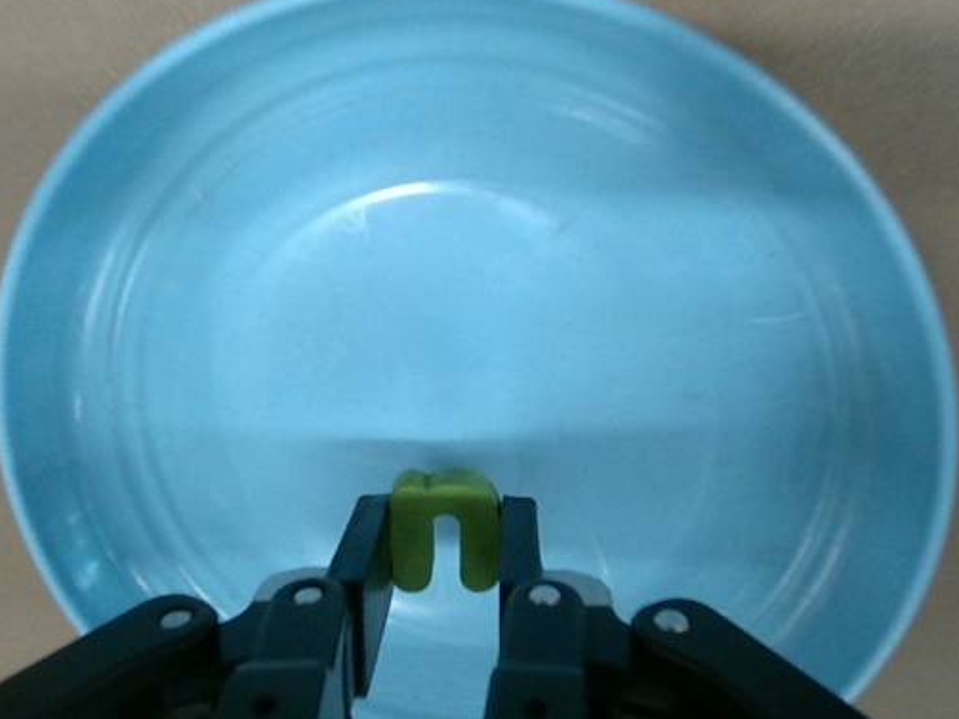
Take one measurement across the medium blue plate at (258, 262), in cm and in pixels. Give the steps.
True size: about 18.3 cm
Edges: (3, 275), (950, 361)
Size in pixels = sqrt((950 - 3)^2 + (361 - 275)^2) = 951 px
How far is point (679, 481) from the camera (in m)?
0.171
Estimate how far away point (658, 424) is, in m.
0.168
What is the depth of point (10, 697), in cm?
9.3
